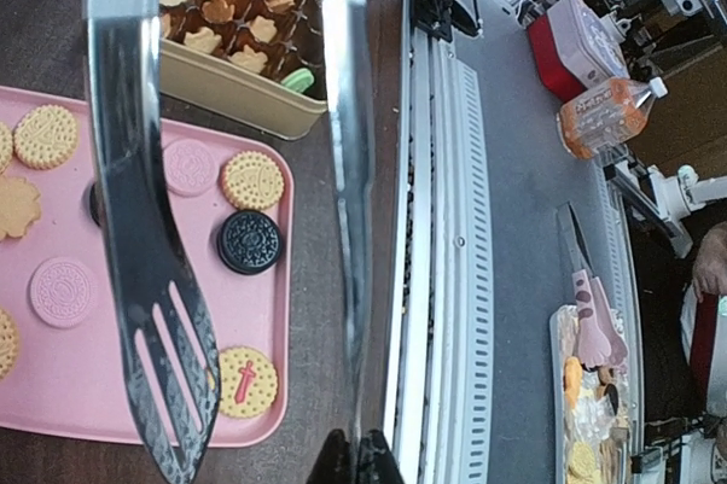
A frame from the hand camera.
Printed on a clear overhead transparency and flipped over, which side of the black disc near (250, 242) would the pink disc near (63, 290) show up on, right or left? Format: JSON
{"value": "right"}
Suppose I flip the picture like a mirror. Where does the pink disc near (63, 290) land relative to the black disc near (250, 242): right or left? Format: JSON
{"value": "right"}
